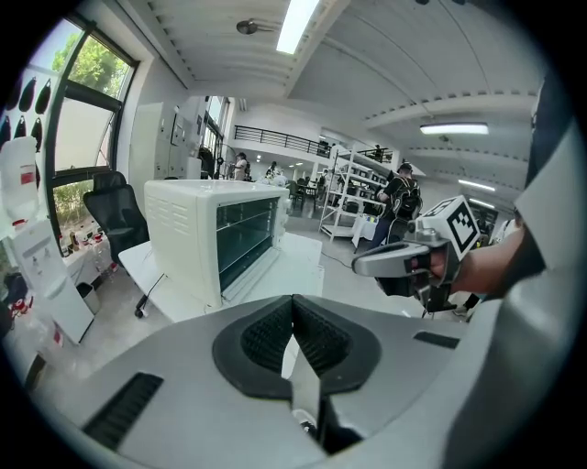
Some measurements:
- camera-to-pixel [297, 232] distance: 3.07 m
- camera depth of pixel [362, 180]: 2.72 m
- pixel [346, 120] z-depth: 2.65 m
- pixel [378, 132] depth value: 2.82 m
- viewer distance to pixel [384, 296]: 1.49 m
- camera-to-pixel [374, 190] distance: 3.08 m
